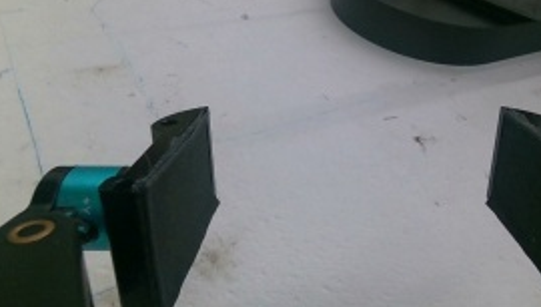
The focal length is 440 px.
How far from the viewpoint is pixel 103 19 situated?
0.947 feet

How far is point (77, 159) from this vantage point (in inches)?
7.84

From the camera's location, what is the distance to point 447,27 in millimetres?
269

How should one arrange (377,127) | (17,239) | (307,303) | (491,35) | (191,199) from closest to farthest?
(17,239), (191,199), (307,303), (377,127), (491,35)

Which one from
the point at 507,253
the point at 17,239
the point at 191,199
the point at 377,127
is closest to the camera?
the point at 17,239

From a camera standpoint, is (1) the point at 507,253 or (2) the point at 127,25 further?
(2) the point at 127,25

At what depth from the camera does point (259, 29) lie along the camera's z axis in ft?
0.982

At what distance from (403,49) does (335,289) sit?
18.9 cm

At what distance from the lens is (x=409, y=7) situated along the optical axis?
1.157 ft

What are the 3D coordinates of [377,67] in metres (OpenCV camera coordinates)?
(0.071, -0.057, 0.278)

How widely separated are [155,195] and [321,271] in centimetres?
10.6

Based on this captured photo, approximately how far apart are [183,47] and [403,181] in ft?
0.515

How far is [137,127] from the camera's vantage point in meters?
0.217

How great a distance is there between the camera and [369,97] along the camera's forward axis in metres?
0.253

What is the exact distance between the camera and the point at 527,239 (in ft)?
0.290

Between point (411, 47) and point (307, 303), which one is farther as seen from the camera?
point (411, 47)

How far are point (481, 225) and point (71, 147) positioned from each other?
0.616 feet

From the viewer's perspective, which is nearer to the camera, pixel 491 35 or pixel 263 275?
pixel 263 275

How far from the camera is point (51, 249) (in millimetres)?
67

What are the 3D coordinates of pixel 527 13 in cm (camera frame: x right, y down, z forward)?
(21.8, -11.9, 34.2)

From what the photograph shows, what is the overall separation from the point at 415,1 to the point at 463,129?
0.174 meters

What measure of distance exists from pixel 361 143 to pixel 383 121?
2.6 centimetres

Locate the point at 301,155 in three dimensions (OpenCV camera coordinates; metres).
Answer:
(0.016, 0.001, 0.212)
